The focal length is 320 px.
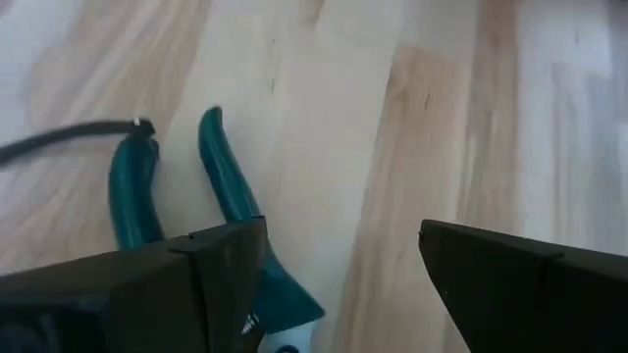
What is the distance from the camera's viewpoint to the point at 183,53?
148 mm

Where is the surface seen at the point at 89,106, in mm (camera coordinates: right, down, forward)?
(-96, -31, 134)

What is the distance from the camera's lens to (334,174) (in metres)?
0.139

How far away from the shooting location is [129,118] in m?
0.135

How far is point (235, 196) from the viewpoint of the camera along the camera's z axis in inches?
4.61

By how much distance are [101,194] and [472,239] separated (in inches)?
5.15

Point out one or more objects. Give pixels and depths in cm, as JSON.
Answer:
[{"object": "pruning shears", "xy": [225, 186], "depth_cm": 11.9}]

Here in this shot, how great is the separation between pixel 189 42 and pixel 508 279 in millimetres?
157

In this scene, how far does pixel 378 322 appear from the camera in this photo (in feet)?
0.400

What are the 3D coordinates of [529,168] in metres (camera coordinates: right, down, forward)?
(0.104, -0.005, 0.153)

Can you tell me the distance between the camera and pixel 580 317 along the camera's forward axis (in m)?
0.055

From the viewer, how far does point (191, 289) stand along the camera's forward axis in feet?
0.199

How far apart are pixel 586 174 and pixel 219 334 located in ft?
0.594

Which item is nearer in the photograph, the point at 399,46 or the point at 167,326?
the point at 167,326

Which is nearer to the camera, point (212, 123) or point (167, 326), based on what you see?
point (167, 326)

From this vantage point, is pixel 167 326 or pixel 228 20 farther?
pixel 228 20

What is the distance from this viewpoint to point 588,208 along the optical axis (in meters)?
0.150

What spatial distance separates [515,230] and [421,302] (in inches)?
2.21
